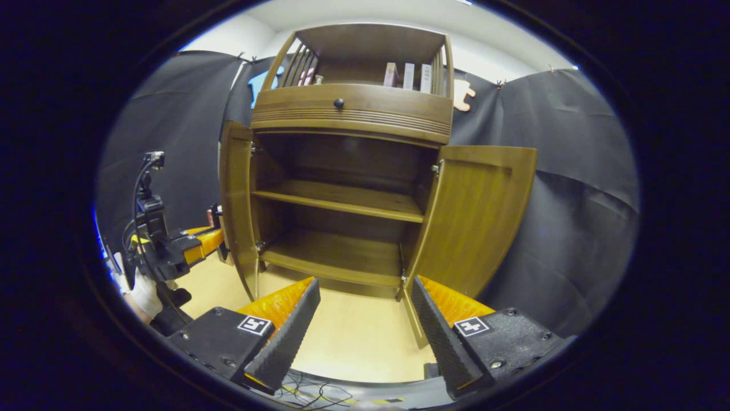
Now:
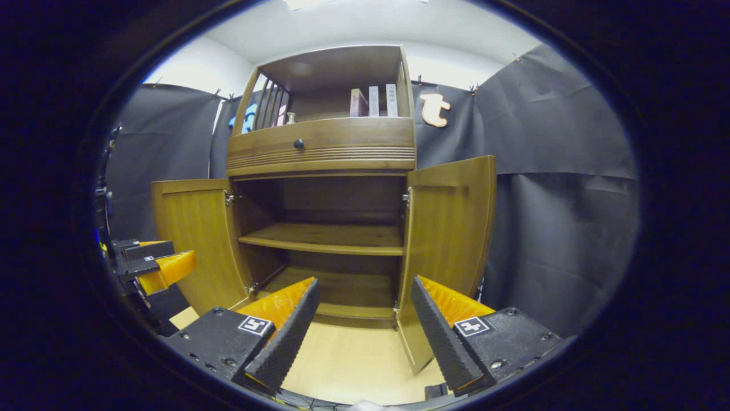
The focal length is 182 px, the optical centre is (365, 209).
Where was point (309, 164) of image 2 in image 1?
[347, 123]
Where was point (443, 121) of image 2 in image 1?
[467, 106]
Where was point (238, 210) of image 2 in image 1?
[256, 163]
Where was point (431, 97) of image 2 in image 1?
[459, 83]
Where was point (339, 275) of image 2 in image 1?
[346, 240]
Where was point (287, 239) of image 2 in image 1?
[307, 196]
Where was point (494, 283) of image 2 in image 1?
hidden
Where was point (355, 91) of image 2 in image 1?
[390, 65]
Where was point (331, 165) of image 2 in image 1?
[369, 127]
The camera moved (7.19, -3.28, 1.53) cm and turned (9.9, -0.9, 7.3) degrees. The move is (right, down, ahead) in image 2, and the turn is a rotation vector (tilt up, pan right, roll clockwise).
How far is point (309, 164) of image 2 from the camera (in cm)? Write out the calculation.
Match in image 1: (347, 123)
Lens distortion: too large to triangulate
Depth ~ 41.1 cm
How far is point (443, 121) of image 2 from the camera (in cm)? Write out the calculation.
Match in image 1: (467, 106)
Lens distortion: too large to triangulate
Depth ~ 83.6 cm
